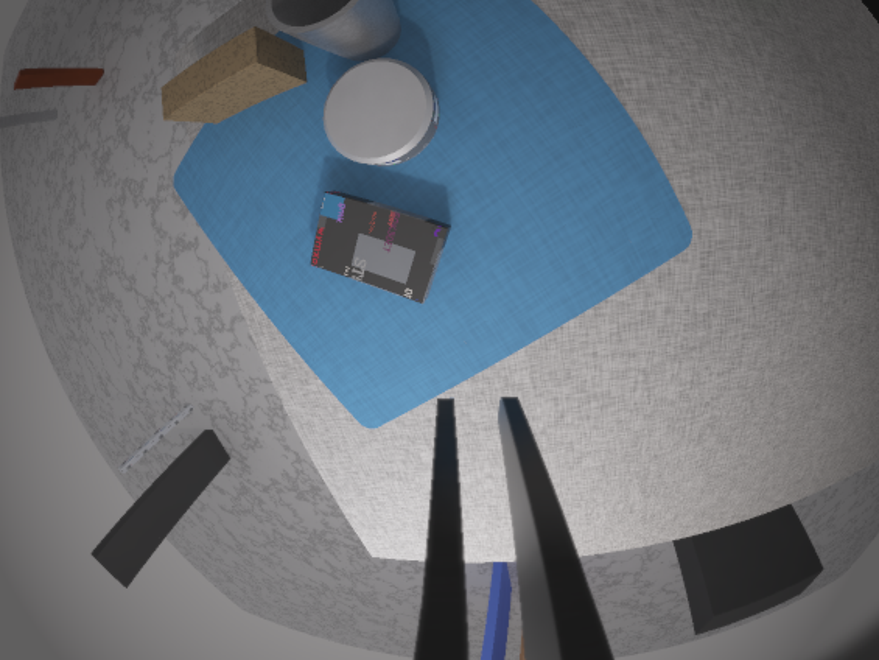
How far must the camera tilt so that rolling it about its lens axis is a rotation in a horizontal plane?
roughly 25 deg
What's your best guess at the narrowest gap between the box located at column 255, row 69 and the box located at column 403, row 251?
roughly 10.8 centimetres
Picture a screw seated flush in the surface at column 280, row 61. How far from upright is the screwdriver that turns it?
roughly 90 deg
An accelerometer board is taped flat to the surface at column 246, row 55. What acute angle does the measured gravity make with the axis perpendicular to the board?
roughly 0 deg
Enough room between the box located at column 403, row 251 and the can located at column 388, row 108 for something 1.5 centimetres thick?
yes
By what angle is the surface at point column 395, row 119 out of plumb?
roughly 90 deg
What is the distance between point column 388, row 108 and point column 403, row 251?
roughly 11.1 centimetres
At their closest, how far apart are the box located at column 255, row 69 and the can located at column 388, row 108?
roughly 4.4 centimetres
